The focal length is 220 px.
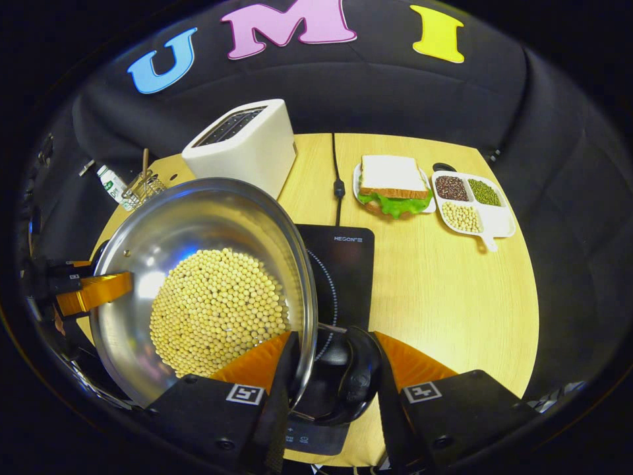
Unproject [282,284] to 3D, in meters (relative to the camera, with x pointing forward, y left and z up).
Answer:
(0.189, 0.032, -0.049)

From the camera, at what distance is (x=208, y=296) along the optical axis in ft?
0.642

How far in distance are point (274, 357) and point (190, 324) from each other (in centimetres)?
13.8

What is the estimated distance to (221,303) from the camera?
0.190 m

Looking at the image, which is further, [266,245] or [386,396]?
[266,245]

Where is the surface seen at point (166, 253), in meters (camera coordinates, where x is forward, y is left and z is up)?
(0.223, 0.195, -0.022)

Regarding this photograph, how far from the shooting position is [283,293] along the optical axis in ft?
0.609

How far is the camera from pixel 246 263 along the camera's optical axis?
20.9cm

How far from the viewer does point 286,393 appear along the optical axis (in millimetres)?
72

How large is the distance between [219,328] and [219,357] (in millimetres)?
33

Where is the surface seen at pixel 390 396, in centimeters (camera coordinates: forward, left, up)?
(6.3, -3.1, -7.9)

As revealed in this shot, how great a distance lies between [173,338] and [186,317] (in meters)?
0.036

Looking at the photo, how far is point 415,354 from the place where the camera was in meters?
0.095

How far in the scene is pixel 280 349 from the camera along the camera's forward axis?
0.112 meters

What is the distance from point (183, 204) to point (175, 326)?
0.156m

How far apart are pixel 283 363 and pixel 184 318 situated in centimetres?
15.8

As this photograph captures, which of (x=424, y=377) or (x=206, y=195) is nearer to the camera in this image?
(x=424, y=377)

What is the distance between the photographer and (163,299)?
19.9 centimetres

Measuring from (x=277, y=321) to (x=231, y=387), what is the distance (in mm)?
111

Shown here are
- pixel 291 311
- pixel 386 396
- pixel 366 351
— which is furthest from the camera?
pixel 291 311

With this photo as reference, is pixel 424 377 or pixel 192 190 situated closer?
pixel 424 377

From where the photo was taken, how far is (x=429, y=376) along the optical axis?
2.72 inches

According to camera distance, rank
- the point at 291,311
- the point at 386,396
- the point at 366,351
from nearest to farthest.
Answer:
the point at 386,396, the point at 366,351, the point at 291,311
